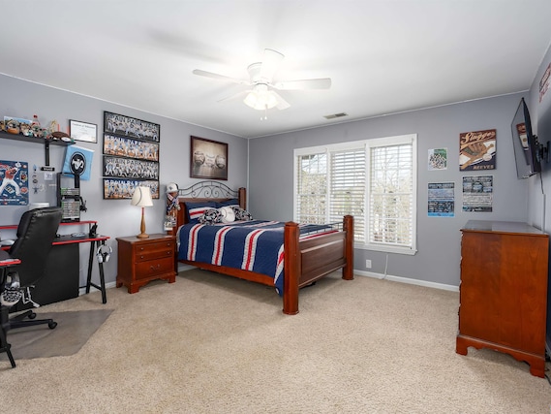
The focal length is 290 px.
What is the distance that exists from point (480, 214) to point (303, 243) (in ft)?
7.82

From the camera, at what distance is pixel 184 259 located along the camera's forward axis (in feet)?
14.3

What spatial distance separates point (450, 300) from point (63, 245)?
4.73m

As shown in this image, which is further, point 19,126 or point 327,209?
point 327,209

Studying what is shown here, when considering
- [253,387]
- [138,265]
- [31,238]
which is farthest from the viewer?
[138,265]

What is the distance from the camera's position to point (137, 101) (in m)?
3.86

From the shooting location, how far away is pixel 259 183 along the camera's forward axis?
5925mm

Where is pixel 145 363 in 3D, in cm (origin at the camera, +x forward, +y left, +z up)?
(213, 98, -117)

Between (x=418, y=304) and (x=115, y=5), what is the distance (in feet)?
13.2

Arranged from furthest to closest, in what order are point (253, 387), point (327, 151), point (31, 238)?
1. point (327, 151)
2. point (31, 238)
3. point (253, 387)

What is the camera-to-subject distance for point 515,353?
6.98 ft

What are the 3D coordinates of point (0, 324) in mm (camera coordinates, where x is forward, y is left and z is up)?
(2149, 2125, -904)

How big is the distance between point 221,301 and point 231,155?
316 cm

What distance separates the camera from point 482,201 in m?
3.80

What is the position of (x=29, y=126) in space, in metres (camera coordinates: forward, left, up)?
(3.03, 2.67, 0.87)

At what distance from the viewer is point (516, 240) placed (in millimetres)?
2130

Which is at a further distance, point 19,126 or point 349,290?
point 349,290

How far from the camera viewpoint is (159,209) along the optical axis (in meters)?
4.55

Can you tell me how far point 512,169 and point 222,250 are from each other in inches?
148

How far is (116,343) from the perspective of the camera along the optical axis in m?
2.39

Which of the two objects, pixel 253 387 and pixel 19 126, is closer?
pixel 253 387

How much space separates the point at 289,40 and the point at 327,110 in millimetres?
1952

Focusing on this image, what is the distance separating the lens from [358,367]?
7.03 feet
